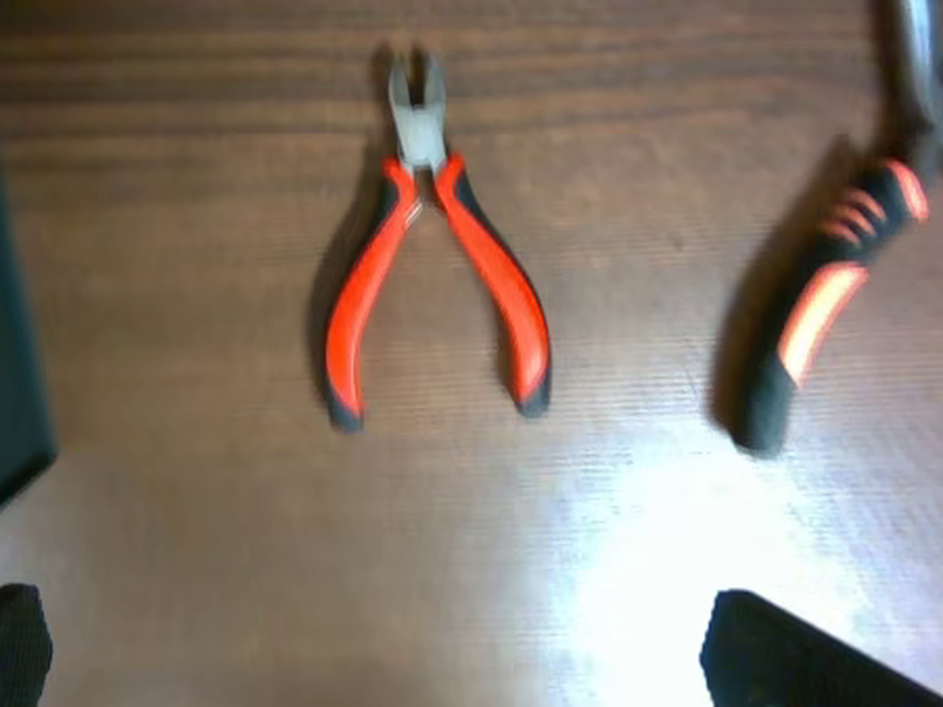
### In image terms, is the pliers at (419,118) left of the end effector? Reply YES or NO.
NO

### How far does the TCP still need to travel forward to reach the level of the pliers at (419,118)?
13.3 cm

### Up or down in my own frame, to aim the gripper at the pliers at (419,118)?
up

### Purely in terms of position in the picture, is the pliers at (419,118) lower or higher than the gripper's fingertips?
higher

